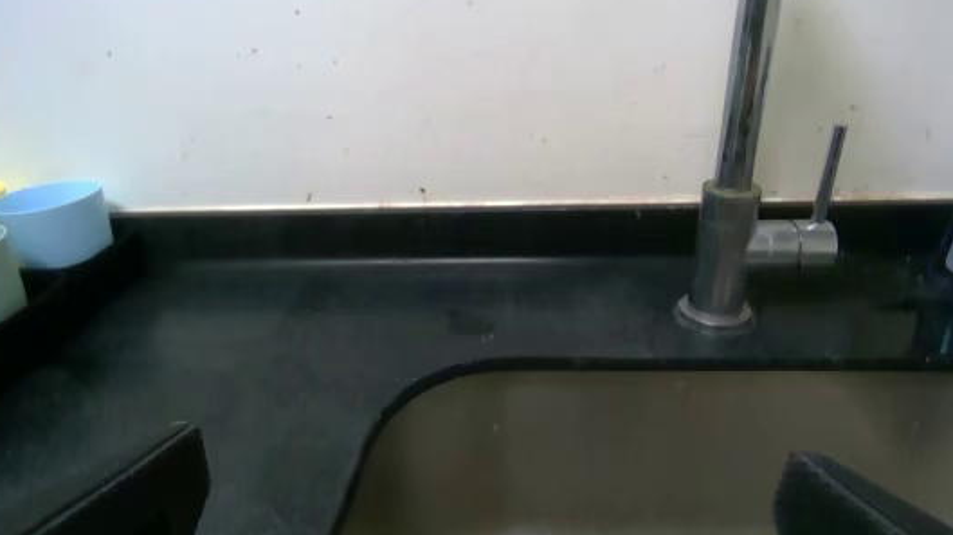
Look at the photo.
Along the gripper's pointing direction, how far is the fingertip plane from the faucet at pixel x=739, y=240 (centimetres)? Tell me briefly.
28.7 centimetres in the pointing direction.

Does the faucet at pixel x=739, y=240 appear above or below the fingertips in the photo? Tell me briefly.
The faucet at pixel x=739, y=240 appears above the fingertips in the photo.

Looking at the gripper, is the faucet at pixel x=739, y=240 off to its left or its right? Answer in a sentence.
I'd say right.

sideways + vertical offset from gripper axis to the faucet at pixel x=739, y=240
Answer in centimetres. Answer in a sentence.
The gripper should go 16.1 centimetres right and 9.8 centimetres down.

